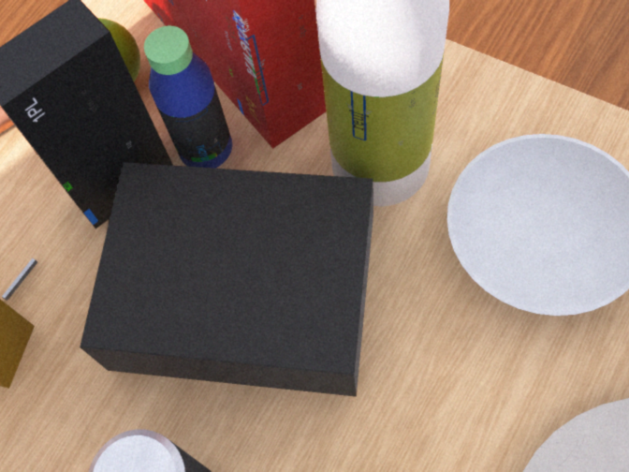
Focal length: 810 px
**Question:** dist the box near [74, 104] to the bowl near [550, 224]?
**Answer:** 34.7 cm

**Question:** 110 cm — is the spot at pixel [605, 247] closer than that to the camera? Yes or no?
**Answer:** yes

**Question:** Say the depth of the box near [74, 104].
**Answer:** 51.0 cm

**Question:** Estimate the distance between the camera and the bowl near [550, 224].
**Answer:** 60.1 cm

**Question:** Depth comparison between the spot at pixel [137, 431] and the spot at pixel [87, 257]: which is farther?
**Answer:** the spot at pixel [87, 257]

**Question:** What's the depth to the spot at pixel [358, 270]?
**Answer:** 53.4 cm

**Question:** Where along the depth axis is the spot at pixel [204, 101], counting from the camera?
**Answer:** 56.7 cm

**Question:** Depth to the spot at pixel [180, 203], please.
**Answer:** 56.3 cm

